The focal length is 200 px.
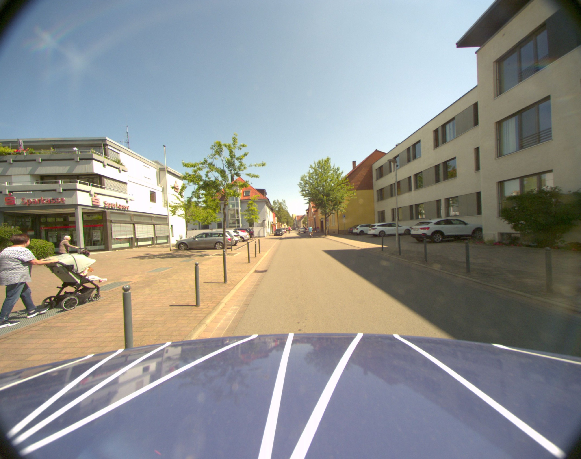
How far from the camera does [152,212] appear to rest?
22.0 m

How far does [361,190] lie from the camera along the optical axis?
32.8 meters

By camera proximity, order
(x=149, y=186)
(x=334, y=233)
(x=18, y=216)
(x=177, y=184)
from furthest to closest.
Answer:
(x=334, y=233) → (x=177, y=184) → (x=149, y=186) → (x=18, y=216)

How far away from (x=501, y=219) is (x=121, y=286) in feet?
50.3

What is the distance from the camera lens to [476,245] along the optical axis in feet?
37.5

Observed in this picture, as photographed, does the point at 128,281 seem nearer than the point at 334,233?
Yes

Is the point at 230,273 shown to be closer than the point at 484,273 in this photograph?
No

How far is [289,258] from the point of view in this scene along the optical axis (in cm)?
1116

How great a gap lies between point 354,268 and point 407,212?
20.2 metres

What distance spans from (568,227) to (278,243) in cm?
1832

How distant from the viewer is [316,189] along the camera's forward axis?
30.7m

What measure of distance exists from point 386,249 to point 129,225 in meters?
21.4

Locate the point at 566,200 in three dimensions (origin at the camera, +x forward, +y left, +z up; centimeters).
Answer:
(749, -1008, 113)

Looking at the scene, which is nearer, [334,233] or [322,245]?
[322,245]

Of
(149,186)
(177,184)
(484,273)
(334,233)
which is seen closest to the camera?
(484,273)

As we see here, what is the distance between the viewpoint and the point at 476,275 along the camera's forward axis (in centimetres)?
601

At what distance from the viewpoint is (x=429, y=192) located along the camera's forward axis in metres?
20.1

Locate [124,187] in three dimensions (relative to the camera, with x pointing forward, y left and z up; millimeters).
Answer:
(18939, 15498, 4121)

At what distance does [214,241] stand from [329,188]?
18.7 meters

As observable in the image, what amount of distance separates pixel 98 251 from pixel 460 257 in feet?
78.0

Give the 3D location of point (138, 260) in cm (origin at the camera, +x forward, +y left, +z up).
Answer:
(1212, 909, -168)

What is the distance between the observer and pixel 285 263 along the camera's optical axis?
393 inches

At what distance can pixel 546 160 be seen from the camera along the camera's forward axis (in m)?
9.03
